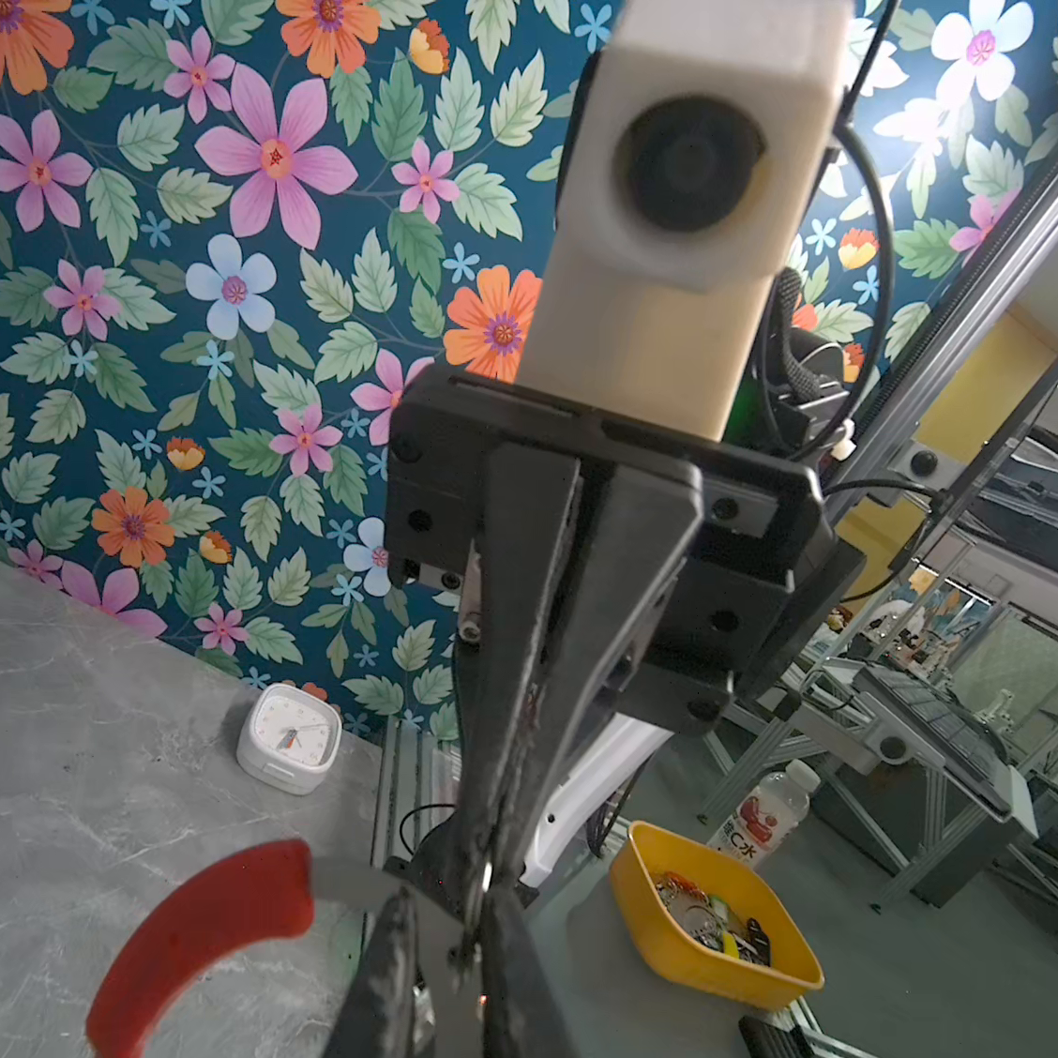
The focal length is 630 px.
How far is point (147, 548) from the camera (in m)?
0.710
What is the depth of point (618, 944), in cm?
67.0
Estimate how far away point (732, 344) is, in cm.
14.6
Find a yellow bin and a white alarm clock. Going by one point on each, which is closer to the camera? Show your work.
Yellow bin: pixel (763, 987), depth ~ 66.9 cm
White alarm clock: pixel (287, 752), depth ~ 59.2 cm
Depths: 59.2 < 66.9
Answer: white alarm clock
